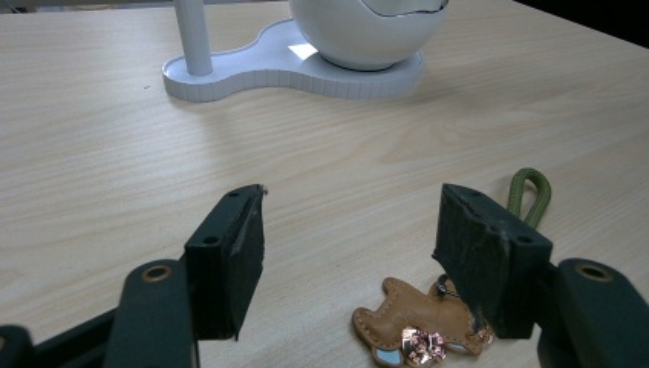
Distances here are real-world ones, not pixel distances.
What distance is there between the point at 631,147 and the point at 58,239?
39.7cm

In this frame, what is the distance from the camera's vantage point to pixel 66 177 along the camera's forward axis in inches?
7.34

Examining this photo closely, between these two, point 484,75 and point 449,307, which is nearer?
point 449,307

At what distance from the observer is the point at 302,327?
0.137 m

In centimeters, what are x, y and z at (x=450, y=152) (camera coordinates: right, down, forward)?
(9.3, -2.2, 24.0)

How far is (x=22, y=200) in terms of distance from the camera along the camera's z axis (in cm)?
17.1

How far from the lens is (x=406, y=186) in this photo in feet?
0.682

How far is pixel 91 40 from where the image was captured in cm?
31.8

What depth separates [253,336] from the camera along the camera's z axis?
0.133m

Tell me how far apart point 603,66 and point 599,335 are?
484 mm

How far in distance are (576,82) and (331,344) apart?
0.392 m

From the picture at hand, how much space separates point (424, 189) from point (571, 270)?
0.146 m

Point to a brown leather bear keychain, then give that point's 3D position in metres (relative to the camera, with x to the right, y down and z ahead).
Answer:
[417, 328], at (0.039, 0.059, 0.135)

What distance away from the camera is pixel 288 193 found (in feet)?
0.632

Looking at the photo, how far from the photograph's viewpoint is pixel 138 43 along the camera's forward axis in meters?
0.323

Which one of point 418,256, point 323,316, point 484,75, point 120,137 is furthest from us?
point 484,75

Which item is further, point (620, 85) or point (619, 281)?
point (620, 85)

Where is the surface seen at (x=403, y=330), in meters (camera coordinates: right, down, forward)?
(0.033, 0.060, 0.134)
